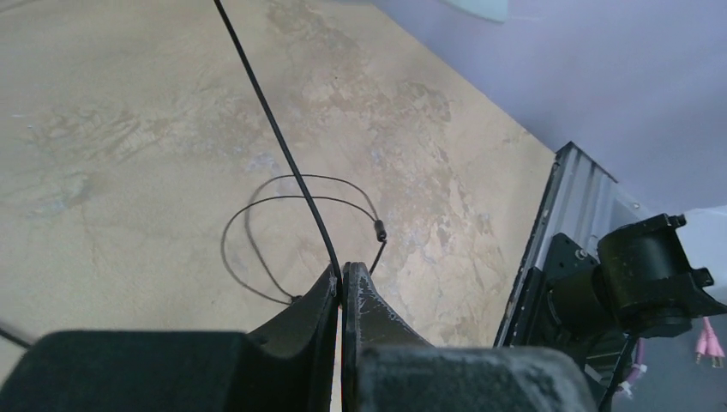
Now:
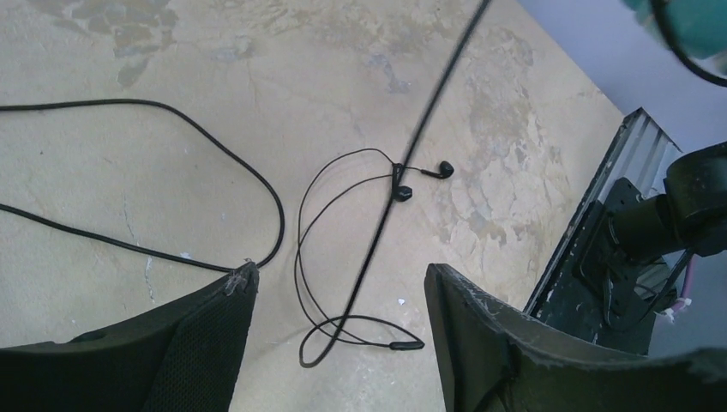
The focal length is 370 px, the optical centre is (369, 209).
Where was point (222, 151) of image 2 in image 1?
hidden
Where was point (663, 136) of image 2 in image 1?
[596, 167]
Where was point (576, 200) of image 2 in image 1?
[512, 273]
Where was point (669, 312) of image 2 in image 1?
[626, 385]
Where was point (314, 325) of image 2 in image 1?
out of view
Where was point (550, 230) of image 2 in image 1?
[485, 322]
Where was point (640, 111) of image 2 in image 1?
[571, 145]
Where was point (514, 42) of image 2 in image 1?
[428, 97]
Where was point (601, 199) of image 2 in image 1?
[539, 265]
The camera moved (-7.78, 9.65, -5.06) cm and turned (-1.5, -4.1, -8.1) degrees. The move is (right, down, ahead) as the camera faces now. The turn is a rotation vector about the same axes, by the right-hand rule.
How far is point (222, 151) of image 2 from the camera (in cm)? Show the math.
In image 1: hidden, so can't triangulate
Estimated depth ~ 28.8 cm
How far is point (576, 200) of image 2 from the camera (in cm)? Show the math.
In image 1: (512, 273)
Lens distortion: small
Without the rotation = (512, 273) rotated by (1.5, 4.1, 8.1) degrees = (532, 287)
Shift in y = 287 - 200 = 87 px
Pixels from centre = 287 - 209 = 78 px
Depth = (focal length * move down - pixels from centre * move ahead) / shift = (370 * 9.65 - 78 * (-5.06)) / 87 = (3570.5 - (-394.68)) / 87 = 3965.18 / 87 = 45.6 cm
